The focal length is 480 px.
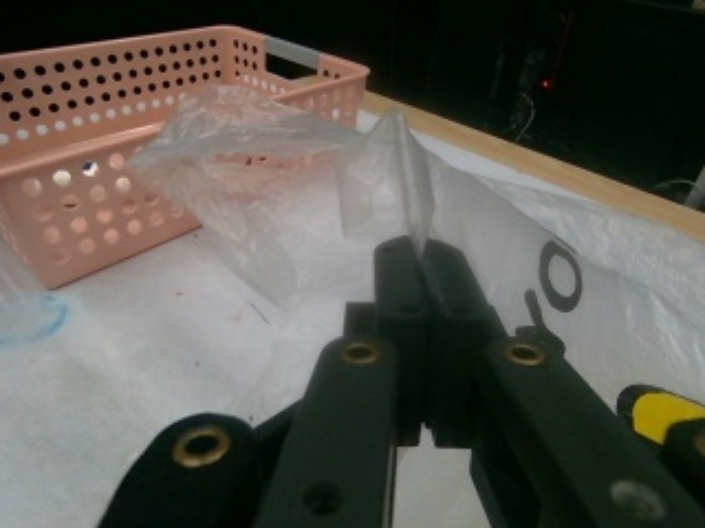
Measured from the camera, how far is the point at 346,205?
16.1cm

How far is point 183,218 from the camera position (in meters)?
0.334

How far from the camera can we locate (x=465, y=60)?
5.113 feet

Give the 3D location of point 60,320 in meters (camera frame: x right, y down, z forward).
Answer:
(-0.163, 0.031, 0.275)

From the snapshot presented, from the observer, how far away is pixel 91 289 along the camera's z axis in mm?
296

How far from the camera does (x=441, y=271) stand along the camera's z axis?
92mm

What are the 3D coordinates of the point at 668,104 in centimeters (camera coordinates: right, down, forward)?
(100.1, -50.6, 145.8)

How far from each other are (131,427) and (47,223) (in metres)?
0.128

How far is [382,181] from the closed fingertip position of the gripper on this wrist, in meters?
0.060

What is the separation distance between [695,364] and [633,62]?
1.663m

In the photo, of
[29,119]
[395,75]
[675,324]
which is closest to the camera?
[675,324]

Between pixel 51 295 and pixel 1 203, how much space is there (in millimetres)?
64

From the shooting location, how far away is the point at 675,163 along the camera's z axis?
1.482m

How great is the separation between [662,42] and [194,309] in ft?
5.631

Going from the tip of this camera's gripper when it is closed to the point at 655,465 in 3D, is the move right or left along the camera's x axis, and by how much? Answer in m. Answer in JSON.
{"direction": "right", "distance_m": 0.018}

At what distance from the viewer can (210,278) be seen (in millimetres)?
307

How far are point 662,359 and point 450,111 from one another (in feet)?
5.060

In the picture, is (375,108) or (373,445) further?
(375,108)

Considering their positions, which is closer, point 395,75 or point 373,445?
point 373,445

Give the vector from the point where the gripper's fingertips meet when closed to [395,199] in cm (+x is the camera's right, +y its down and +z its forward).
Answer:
(0.0, -2.7, 4.3)

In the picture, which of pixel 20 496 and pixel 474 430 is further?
pixel 20 496

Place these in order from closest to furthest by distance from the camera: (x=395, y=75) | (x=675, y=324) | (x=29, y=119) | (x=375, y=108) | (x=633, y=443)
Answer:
(x=633, y=443)
(x=675, y=324)
(x=29, y=119)
(x=375, y=108)
(x=395, y=75)

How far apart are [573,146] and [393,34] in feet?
2.795

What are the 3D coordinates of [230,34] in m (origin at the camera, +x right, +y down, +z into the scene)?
(-0.127, -0.241, 0.505)

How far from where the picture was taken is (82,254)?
0.968ft

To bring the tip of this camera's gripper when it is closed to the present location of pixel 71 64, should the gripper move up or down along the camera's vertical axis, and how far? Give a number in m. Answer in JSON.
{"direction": "up", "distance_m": 0.178}

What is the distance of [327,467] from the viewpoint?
2.01 inches
